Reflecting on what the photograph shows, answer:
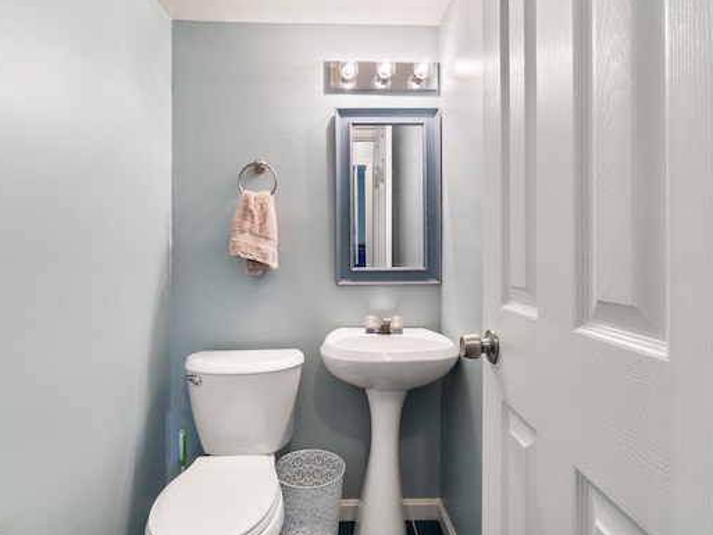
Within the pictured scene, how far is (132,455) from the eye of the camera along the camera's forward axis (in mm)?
1299

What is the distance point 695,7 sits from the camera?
291 millimetres

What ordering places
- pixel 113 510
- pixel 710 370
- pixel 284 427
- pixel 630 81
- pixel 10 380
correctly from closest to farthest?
pixel 710 370, pixel 630 81, pixel 10 380, pixel 113 510, pixel 284 427

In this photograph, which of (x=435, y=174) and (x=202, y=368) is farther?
(x=435, y=174)

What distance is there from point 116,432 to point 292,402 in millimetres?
606

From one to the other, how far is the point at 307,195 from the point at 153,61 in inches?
31.0

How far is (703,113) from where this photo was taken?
28cm

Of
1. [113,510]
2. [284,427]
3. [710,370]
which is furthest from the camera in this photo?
[284,427]

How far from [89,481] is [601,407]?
1.30 metres

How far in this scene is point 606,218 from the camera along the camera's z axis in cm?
41

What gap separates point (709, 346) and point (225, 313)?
5.31 ft

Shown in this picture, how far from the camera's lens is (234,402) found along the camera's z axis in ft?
4.62

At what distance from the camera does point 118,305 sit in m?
1.21

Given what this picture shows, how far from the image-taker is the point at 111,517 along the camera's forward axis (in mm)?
1161

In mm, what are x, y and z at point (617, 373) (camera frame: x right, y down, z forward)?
(264, 107, 384)

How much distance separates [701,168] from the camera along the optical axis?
29cm

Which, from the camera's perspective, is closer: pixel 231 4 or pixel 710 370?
pixel 710 370

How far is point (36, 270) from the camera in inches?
34.1

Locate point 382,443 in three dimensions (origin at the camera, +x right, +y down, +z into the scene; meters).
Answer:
(0.10, 0.68, 1.44)

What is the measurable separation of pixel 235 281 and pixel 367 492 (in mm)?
1019

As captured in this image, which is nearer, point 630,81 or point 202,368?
point 630,81

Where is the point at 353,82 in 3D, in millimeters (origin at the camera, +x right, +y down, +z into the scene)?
(-16, -822, 1668)

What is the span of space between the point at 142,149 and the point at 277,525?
136 cm
